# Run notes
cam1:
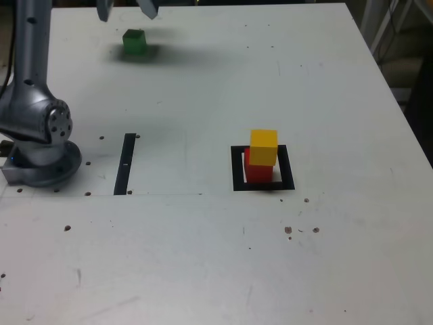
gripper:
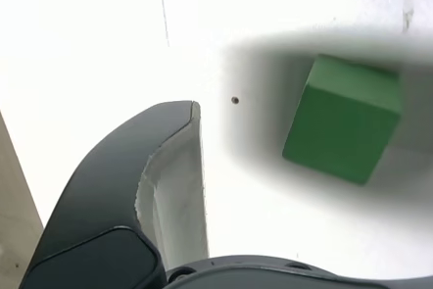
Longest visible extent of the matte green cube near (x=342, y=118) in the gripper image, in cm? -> 5.7 cm
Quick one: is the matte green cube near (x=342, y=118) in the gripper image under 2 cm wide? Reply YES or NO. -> NO
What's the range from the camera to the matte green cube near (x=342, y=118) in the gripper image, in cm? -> 16.1 cm
